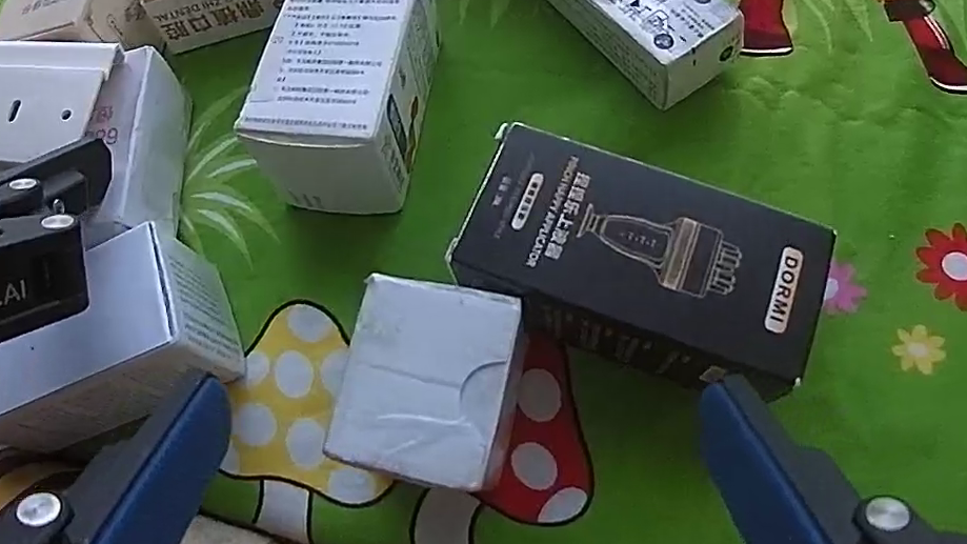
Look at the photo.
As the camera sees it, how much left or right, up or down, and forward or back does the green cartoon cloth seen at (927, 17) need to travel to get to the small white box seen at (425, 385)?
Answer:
Left 187mm, down 107mm, back 74mm.
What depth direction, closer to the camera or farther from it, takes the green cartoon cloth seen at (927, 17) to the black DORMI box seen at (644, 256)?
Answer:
Closer.
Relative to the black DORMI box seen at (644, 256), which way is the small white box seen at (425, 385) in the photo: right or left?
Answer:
Left.
